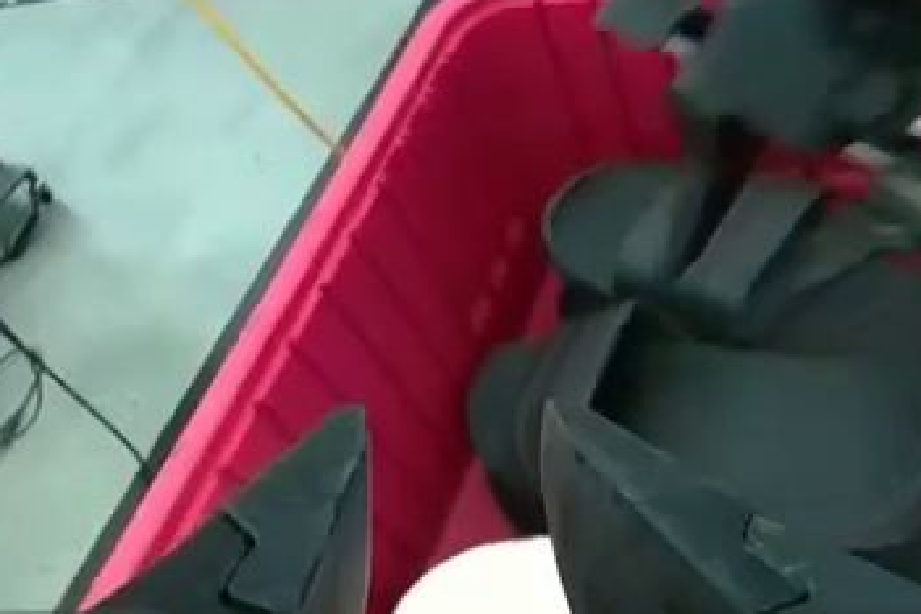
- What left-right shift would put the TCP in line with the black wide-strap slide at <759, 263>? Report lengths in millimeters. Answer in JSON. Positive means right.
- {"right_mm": 165}
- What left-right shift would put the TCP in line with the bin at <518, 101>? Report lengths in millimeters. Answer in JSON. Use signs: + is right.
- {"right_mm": 75}
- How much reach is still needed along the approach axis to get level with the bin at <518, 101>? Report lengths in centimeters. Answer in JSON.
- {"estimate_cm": 41.0}
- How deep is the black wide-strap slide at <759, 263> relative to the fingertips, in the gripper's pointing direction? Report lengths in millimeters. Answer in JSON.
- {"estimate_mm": 269}
